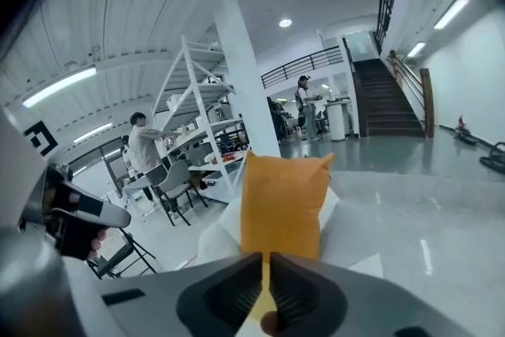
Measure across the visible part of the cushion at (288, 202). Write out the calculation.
Actual span: about 31.4 cm
Opposite edges: (242, 198), (321, 206)
Span in the image = sqrt((321 - 242)^2 + (206 - 198)^2) = 79 px
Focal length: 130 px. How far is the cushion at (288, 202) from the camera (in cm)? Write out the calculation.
Distance = focal length * actual span / span in the image = 130 * 31.4 / 79 = 51.7 cm
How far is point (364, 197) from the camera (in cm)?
117.2
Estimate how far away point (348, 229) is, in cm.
47.5
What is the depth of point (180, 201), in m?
2.441
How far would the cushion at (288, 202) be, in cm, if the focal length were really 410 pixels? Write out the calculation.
Distance = focal length * actual span / span in the image = 410 * 31.4 / 79 = 163.0 cm
